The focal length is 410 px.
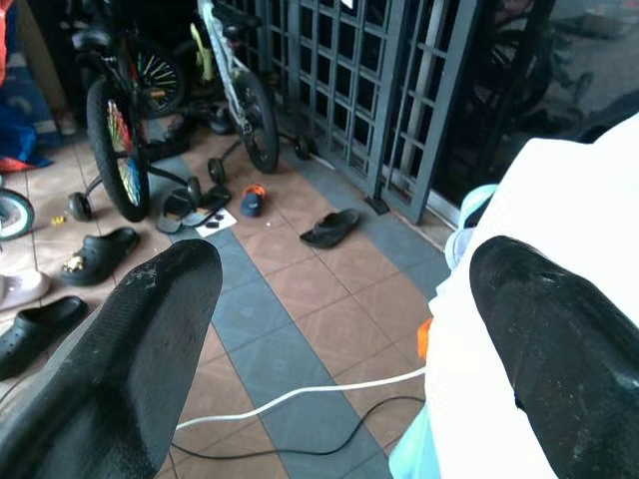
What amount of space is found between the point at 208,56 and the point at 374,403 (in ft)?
4.925

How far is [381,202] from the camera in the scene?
4.681 feet

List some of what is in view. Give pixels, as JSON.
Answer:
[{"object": "white cable", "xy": [317, 388]}]

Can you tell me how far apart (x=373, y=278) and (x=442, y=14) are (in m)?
0.738

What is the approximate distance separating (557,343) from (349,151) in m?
1.424

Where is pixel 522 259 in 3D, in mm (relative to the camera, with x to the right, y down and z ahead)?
(42, 5, 86)

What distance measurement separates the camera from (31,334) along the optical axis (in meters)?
0.952

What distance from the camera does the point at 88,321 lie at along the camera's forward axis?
65 millimetres

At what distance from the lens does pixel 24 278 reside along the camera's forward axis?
1.111m

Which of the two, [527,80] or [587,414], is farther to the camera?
[527,80]

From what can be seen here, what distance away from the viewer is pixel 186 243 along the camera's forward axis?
92 mm

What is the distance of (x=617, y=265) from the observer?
20.8cm

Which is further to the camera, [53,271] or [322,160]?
[322,160]

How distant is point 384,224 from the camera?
1.388 m

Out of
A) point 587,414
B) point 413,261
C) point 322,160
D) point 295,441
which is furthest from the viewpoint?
point 322,160

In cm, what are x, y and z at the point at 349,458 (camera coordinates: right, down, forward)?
(5.6, 47.4, 86.1)

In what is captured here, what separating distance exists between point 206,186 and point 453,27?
3.077 feet

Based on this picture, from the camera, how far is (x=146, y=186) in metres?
1.309
